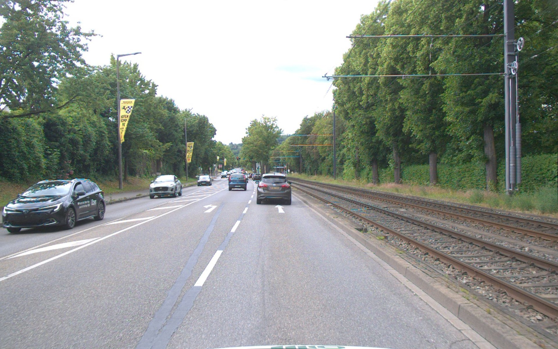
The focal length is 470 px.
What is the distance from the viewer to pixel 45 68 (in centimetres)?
2264

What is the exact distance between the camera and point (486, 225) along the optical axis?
14632 mm

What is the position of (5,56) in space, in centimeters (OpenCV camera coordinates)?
(-1302, -513, 2197)

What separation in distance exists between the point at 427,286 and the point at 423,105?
1105 inches

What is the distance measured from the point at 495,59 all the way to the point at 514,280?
18996 mm

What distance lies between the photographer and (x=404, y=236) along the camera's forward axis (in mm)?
11860

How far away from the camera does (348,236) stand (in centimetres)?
1165

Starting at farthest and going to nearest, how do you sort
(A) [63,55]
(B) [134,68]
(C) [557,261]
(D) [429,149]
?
(B) [134,68]
(D) [429,149]
(A) [63,55]
(C) [557,261]

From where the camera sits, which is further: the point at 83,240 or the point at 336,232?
the point at 336,232

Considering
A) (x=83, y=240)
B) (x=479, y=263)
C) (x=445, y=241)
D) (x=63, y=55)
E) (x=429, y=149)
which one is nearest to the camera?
(x=479, y=263)

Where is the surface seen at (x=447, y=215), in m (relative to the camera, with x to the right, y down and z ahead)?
(6.25, 1.60, 17.87)

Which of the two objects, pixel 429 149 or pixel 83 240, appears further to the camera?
pixel 429 149

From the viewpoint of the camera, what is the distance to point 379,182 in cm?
4935

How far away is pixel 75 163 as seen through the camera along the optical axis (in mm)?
34165

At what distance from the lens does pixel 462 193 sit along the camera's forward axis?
2584cm

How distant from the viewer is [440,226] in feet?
44.5

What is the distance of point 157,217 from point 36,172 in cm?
1449

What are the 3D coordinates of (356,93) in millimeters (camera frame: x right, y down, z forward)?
(7336, -7499, 47130)

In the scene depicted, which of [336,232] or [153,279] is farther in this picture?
[336,232]

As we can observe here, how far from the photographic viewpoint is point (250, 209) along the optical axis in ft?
66.5

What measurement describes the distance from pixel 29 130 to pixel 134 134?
1486cm

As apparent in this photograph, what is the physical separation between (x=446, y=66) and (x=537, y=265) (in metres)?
18.3

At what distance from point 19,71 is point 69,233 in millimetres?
11686
